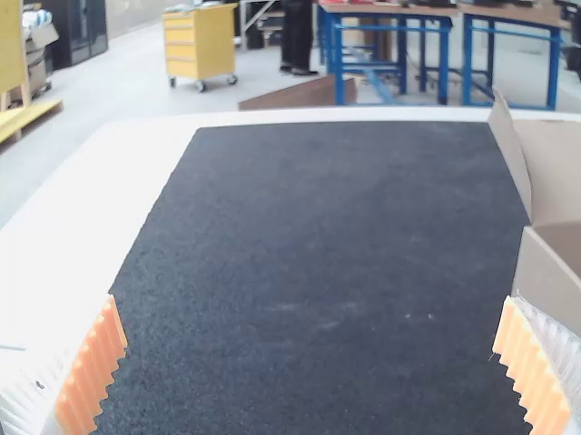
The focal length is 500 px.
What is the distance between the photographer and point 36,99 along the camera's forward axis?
5166 mm

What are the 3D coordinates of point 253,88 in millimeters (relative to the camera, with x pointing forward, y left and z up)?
(4658, 572, 1334)

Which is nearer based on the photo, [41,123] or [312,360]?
[312,360]

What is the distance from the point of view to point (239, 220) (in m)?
0.594

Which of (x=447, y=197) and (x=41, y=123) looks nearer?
(x=447, y=197)

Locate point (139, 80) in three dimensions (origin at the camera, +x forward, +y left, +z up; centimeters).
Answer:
(553.5, 211.2, 178.2)

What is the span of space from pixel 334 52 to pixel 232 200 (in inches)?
95.83

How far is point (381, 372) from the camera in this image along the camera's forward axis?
36.6 cm

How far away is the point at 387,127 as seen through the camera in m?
0.908

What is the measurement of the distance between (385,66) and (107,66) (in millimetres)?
4679

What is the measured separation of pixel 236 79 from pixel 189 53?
618mm

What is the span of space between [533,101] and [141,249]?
13.353 feet

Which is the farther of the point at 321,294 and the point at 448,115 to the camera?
the point at 448,115

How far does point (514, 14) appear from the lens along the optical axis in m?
2.665

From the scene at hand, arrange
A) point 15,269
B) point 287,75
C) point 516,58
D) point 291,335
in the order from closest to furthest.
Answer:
1. point 291,335
2. point 15,269
3. point 287,75
4. point 516,58

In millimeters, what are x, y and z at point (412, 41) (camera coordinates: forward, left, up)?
(5249, -1128, 2106)

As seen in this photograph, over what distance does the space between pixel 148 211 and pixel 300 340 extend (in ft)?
1.075

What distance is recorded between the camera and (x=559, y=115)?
108.1cm

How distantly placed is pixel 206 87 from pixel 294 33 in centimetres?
108.1

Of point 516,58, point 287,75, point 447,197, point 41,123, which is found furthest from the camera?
point 516,58

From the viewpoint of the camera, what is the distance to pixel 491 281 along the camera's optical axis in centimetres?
46.5

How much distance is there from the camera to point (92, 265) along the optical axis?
522 mm

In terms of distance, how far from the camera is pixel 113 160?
2.693 ft
